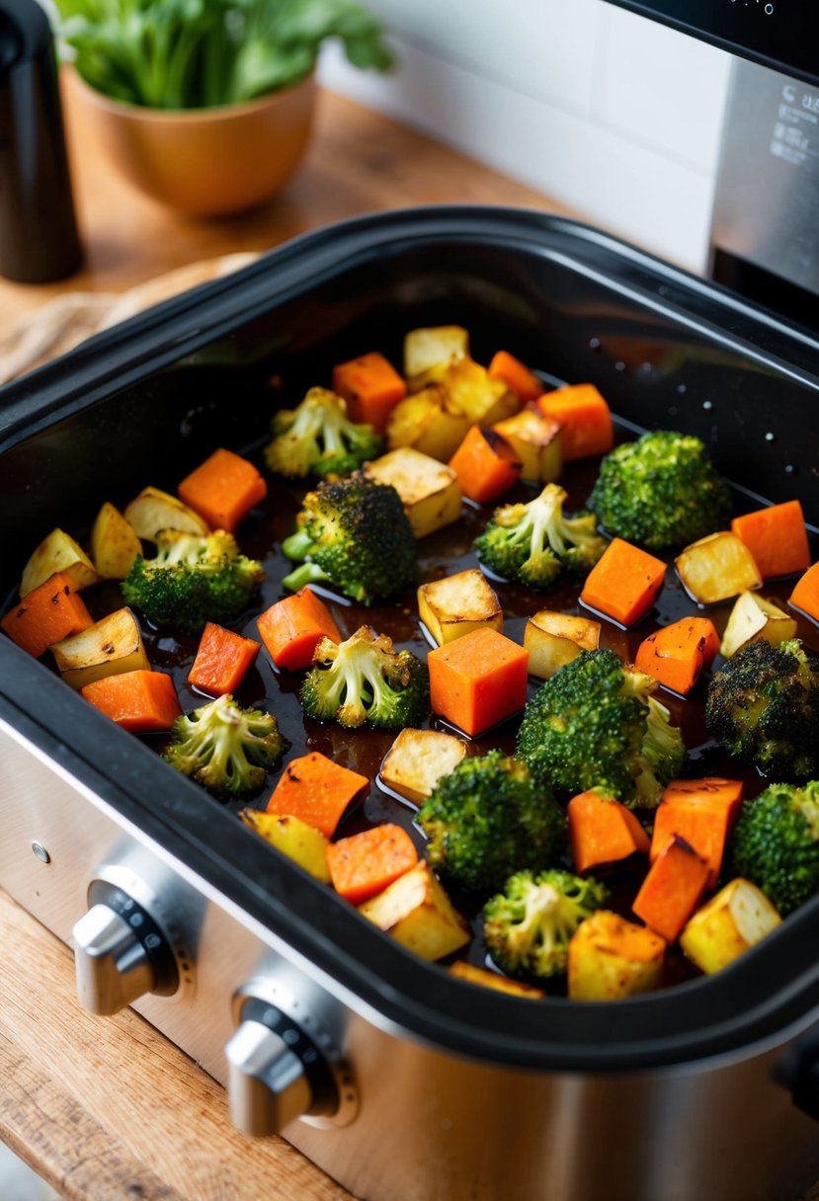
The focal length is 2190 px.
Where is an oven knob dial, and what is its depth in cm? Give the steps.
Location: (121, 954)
Edges: (109, 885), (128, 1004)
Span in pixels = sqrt((128 - 109)^2 + (1004 - 885)^2) = 121 px
Physical span: about 3.7 cm
Distance from the camera = focal length * physical span / span in pixels = 2190 * 3.7 / 121 = 67.0 cm
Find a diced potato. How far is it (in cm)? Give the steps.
Location: (418, 914)
Edges: (383, 891), (463, 945)
Span in pixels = sqrt((463 - 383)^2 + (945 - 891)^2) = 97 px
Physical span: about 3.1 cm
Distance from the camera = focal length * physical span / span in pixels = 2190 * 3.1 / 97 = 70.0 cm
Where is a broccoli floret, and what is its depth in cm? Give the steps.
Location: (601, 732)
Edges: (533, 695), (678, 773)
Span in pixels = sqrt((678 - 533)^2 + (773 - 695)^2) = 165 px
Physical span: about 5.6 cm
Distance from the camera = focal length * physical span / span in pixels = 2190 * 5.6 / 165 = 74.3 cm
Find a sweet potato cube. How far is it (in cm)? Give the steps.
Location: (478, 680)
Edges: (436, 712), (522, 646)
Span in pixels = sqrt((522 - 436)^2 + (712 - 646)^2) = 108 px
Physical span: about 3.9 cm
Distance from the camera = focal length * physical span / span in pixels = 2190 * 3.9 / 108 = 79.1 cm
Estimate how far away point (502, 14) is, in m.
1.09
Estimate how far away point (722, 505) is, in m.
0.87
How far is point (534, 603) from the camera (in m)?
0.85
